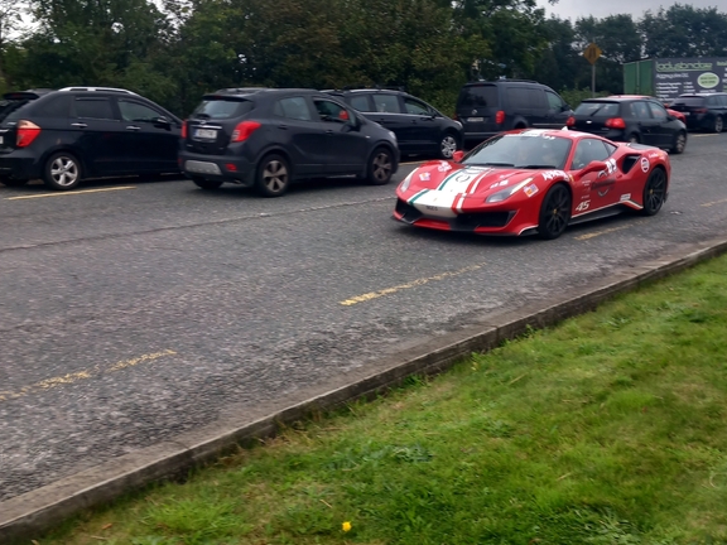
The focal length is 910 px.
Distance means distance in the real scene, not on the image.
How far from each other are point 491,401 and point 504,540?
1.63 metres

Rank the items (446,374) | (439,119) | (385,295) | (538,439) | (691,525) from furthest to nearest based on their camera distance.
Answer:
(439,119) > (385,295) > (446,374) > (538,439) > (691,525)

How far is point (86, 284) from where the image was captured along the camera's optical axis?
816cm

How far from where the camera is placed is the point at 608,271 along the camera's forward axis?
30.4 ft

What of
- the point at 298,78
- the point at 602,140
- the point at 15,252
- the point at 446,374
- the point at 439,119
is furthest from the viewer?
the point at 298,78

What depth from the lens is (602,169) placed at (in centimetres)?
1175

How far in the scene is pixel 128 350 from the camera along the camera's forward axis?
626 cm

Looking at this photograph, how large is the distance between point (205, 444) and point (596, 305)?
4324 millimetres

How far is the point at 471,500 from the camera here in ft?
13.2

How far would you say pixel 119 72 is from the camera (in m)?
23.5

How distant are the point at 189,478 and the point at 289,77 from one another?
24.3m

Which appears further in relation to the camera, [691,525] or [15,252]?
[15,252]

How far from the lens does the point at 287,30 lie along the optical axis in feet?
89.8

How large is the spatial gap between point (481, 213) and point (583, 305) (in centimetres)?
305

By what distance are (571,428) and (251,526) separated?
190cm

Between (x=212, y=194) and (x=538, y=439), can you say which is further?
(x=212, y=194)

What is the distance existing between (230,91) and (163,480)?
36.4 feet

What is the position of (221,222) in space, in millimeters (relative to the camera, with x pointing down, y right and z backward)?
(-636, -1812, -11630)

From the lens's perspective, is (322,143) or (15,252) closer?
(15,252)

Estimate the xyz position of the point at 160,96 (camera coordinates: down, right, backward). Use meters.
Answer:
(-4.61, -5.30, -23.84)

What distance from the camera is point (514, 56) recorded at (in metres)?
40.5

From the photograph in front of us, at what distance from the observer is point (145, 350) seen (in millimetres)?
6264

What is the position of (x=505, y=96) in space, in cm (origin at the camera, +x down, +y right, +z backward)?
(-448, 362, -2322)
